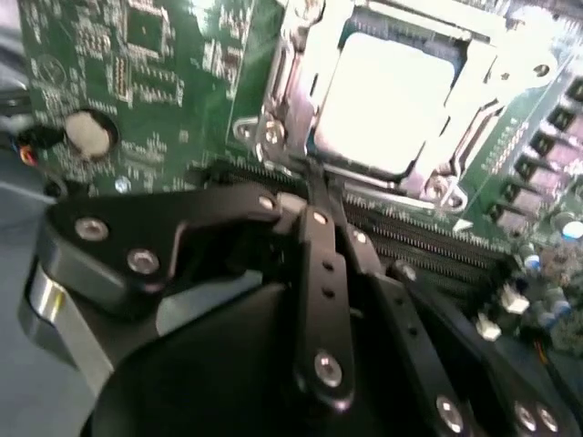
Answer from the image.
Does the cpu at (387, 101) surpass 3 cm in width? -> Yes
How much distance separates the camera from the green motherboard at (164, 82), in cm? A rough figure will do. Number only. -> 15
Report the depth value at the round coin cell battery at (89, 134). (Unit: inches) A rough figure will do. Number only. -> 6
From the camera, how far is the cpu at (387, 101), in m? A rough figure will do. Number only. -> 0.13
